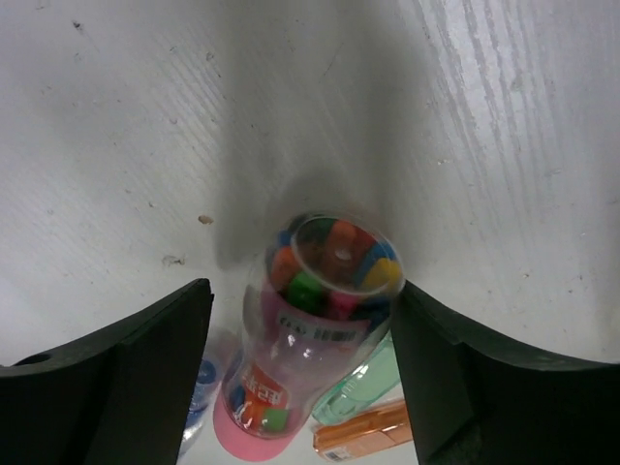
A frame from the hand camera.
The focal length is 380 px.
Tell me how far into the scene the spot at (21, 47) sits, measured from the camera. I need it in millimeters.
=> 113
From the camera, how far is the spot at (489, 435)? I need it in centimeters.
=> 6.6
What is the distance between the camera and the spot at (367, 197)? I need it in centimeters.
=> 13.4
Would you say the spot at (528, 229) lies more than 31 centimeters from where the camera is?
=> Nope.
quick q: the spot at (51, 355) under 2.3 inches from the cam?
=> Nope.
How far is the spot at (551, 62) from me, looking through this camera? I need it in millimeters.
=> 104
